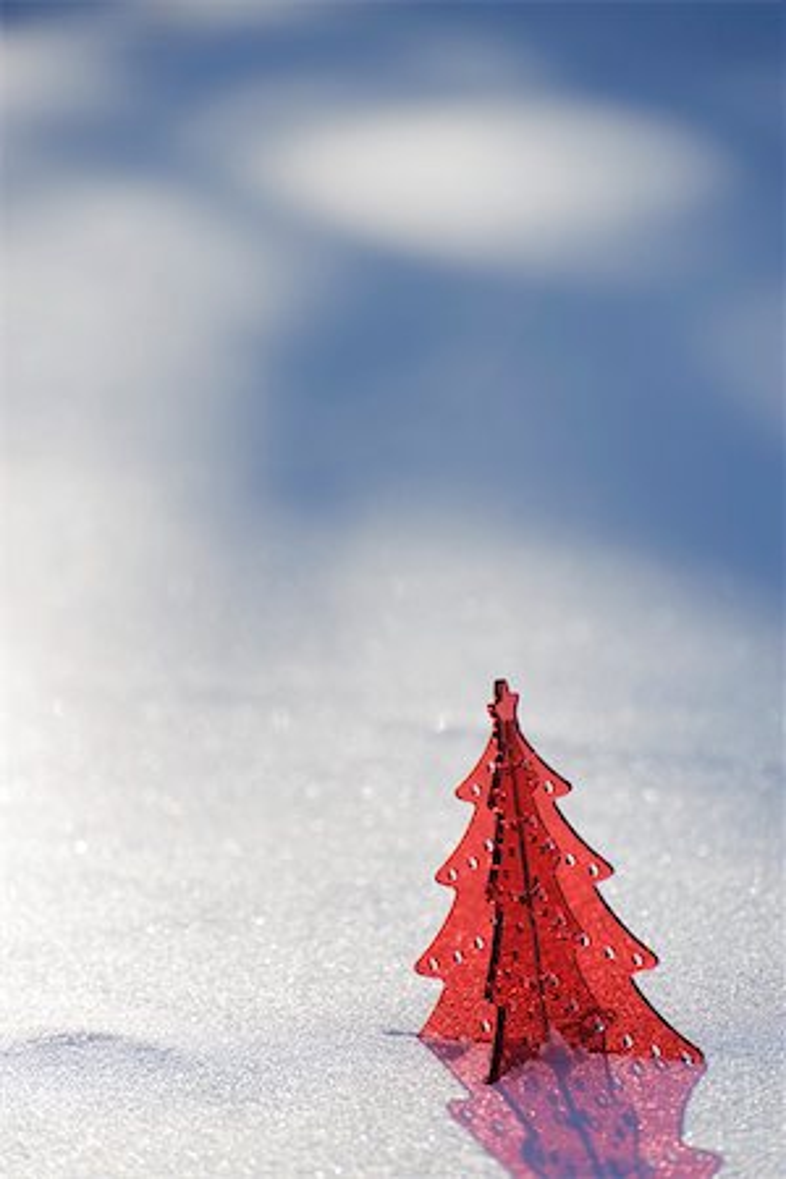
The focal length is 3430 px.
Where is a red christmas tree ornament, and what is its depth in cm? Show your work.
Location: (533, 926)
Endpoints: (496, 685), (569, 1046)
Size in pixels = sqrt((569 - 496)^2 + (1046 - 685)^2) = 368 px
Physical size: about 7.6 cm
Depth = focal length * physical size / size in pixels = 3430 * 7.6 / 368 = 70.8 cm
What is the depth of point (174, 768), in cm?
91.8
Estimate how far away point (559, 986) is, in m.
0.707
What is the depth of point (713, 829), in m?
0.858
